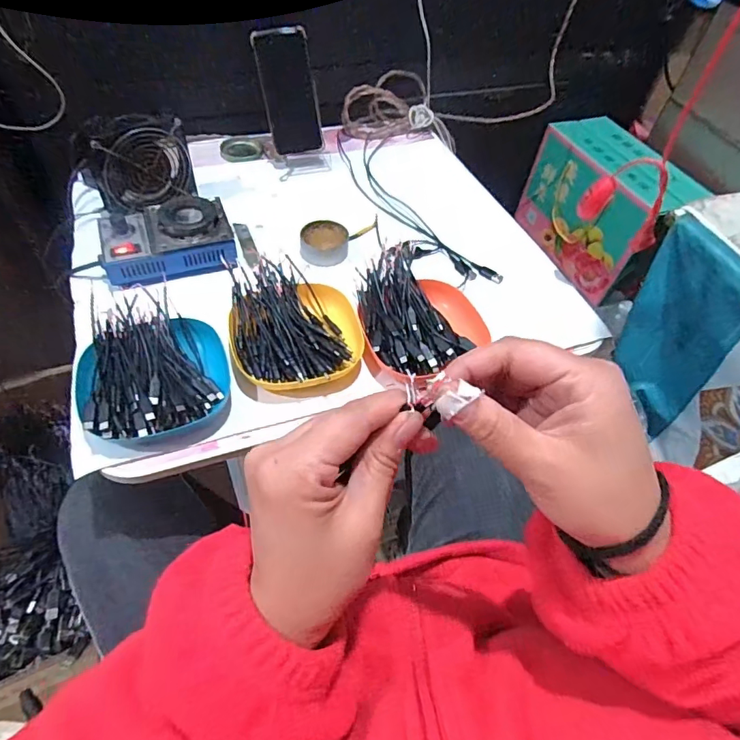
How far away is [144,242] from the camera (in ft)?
1.887

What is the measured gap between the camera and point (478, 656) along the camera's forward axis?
0.301 metres

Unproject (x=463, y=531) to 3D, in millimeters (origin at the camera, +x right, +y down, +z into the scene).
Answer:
(98, 170, 510)

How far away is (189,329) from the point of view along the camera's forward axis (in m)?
0.517

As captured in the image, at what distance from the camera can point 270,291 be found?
545mm

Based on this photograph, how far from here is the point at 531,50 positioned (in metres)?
0.897

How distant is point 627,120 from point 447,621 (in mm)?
1139

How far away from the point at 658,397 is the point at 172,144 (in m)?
0.887

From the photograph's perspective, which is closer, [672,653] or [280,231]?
[672,653]

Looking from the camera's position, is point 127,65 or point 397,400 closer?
point 397,400

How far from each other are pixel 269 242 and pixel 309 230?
0.189 feet

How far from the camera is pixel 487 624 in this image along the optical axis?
333 mm

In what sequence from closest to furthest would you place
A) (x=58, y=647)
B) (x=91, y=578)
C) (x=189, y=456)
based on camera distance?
(x=189, y=456), (x=91, y=578), (x=58, y=647)

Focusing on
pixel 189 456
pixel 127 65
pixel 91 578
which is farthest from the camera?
pixel 127 65

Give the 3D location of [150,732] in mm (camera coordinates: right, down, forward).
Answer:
(-95, 157, 210)

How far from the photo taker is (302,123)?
747mm

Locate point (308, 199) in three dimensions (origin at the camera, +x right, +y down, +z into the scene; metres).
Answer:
(-0.092, -0.254, 0.724)

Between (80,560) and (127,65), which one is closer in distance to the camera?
(80,560)

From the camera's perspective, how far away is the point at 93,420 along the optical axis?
428 millimetres

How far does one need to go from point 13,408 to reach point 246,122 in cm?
60.5

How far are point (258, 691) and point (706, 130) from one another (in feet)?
3.638

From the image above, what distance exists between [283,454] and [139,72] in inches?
30.11

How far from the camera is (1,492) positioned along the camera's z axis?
2.705 feet
